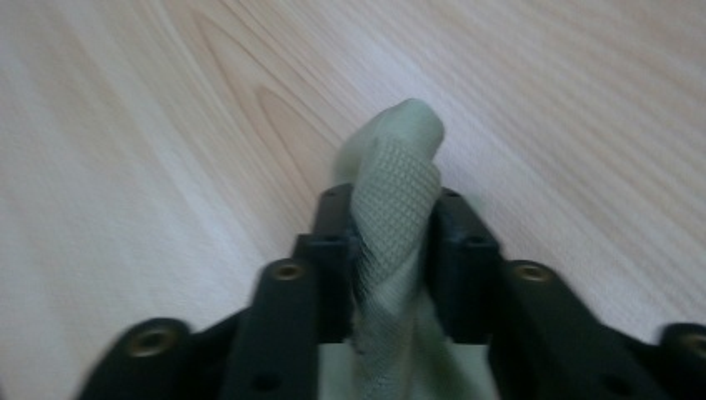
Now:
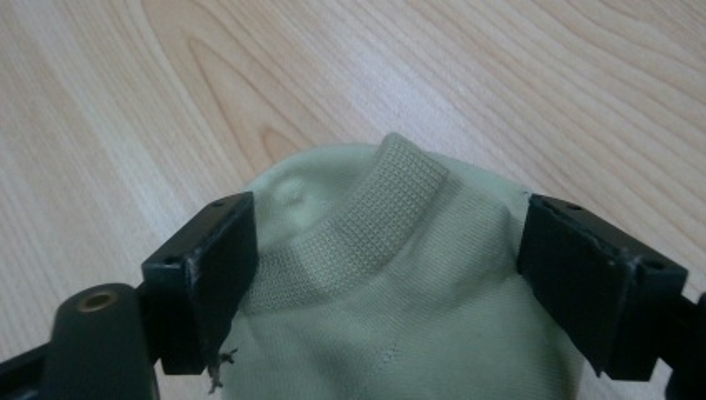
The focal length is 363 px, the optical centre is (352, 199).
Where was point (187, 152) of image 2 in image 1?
[193, 108]
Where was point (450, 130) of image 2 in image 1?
[419, 89]
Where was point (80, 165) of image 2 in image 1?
[104, 120]
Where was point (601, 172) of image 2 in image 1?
[548, 123]
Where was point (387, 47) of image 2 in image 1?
[367, 20]
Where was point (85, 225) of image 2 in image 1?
[108, 168]
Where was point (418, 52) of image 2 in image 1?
[394, 24]
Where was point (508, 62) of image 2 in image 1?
[472, 32]
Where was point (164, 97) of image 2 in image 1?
[174, 63]
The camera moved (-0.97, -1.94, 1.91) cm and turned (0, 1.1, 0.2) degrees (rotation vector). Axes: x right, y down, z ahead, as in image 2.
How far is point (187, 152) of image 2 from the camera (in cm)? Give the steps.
Same point in image 1: (193, 108)
Lens distortion: small
Without the rotation = (193, 108) rotated by (0, -1.1, -0.2) degrees = (184, 108)
Disparity in y = 108 - 152 = -44 px
Pixels from centre = 108 - 199 = -91 px
Depth = (focal length * move down - pixels from centre * move ahead) / disparity = (363 * (-1.94) - (-91) * 1.91) / (-44) = (-704.22 - (-173.81)) / (-44) = -530.41 / (-44) = 12.1 cm
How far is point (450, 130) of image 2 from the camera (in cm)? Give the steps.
Same point in image 1: (419, 89)
Lens distortion: small
Without the rotation = (419, 89) rotated by (0, -1.1, -0.2) degrees = (411, 89)
Disparity in y = 89 - 130 = -41 px
Pixels from centre = 89 - 199 = -110 px
Depth = (focal length * move down - pixels from centre * move ahead) / disparity = (363 * (-1.94) - (-110) * 1.91) / (-41) = (-704.22 - (-210.1)) / (-41) = -494.12 / (-41) = 12.1 cm
